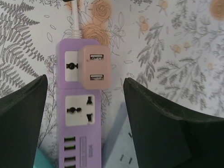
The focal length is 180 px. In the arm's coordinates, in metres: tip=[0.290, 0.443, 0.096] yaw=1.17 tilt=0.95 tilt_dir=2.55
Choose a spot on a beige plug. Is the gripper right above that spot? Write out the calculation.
Beige plug: pixel (94, 68)
Where the gripper would land: (82, 80)
Offset right in the image ≈ 0.011 m
Offset up in the image ≈ 0.011 m
Image right, in the arm's axes = (cos(yaw), sin(yaw)) = (cos(1.17), sin(1.17)) = (0.390, 0.921)
Image up, in the arm's axes = (-sin(yaw), cos(yaw)) = (-0.921, 0.390)
Move = offset right × image right + offset up × image up = 0.011 × (0.390, 0.921) + 0.011 × (-0.921, 0.390) = (-0.006, 0.014) m
Target = tip + move = (0.290, 0.443) + (-0.006, 0.014) = (0.284, 0.457) m
Distance to move = √((-0.006)² + 0.014²) = 0.015 m
Lined up (within 0.02 m)? 0.015 < 0.02, so yes
